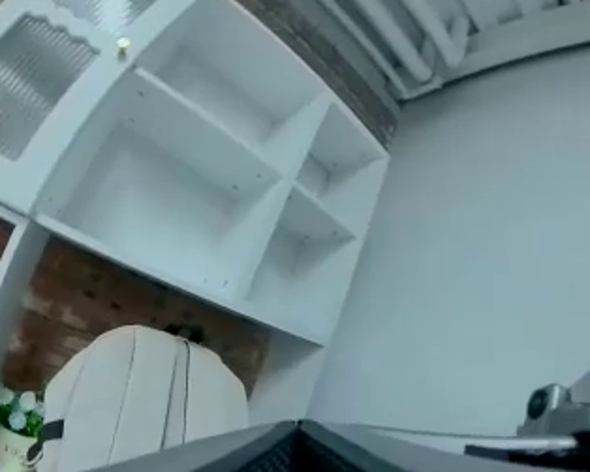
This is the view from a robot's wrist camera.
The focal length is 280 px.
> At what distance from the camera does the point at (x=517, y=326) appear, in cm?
Somewhere near 63.0 cm.
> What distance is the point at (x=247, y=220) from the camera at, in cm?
Maybe 68.7 cm.
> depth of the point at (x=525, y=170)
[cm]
Its depth is about 84.4 cm.
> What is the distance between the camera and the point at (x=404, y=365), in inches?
The camera is 32.1 in from the point at (x=404, y=365).
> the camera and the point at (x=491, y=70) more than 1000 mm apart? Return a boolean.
true
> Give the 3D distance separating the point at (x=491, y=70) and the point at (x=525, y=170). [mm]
Around 735 mm, point to point.
